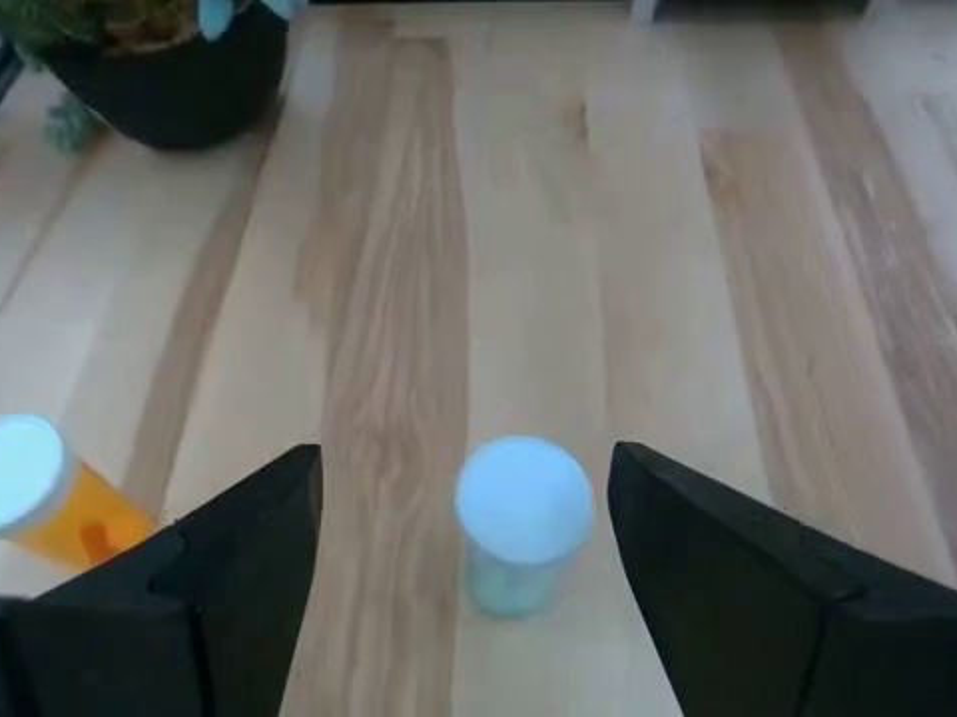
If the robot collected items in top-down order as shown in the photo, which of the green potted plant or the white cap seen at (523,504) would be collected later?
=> the white cap
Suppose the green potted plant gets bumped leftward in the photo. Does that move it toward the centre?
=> no
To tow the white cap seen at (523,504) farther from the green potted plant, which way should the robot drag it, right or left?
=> right
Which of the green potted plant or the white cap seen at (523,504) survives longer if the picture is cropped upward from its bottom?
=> the green potted plant
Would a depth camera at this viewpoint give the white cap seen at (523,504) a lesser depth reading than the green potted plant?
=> yes
